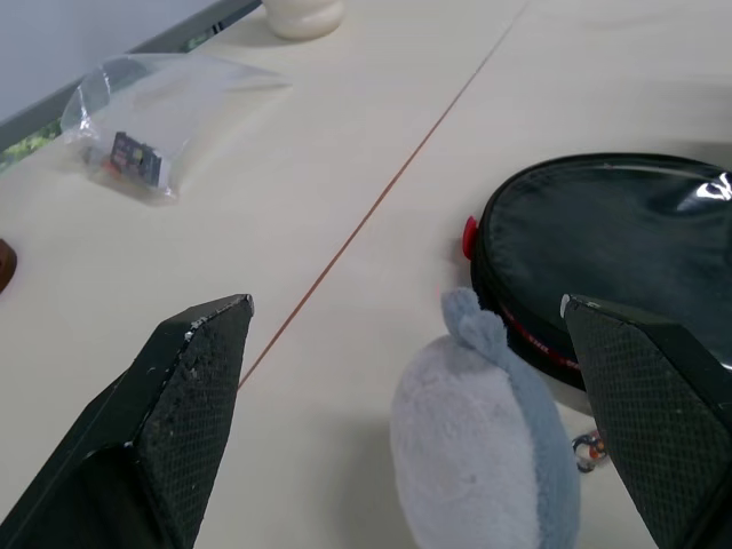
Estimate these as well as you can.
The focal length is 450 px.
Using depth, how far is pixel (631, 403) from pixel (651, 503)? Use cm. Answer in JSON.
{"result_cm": 1.5}

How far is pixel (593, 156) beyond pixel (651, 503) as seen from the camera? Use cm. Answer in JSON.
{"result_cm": 23.9}

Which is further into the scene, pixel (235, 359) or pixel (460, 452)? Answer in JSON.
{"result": "pixel (460, 452)"}

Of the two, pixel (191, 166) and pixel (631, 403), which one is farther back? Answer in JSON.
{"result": "pixel (191, 166)"}

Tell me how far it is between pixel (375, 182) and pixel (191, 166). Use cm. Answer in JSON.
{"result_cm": 17.3}

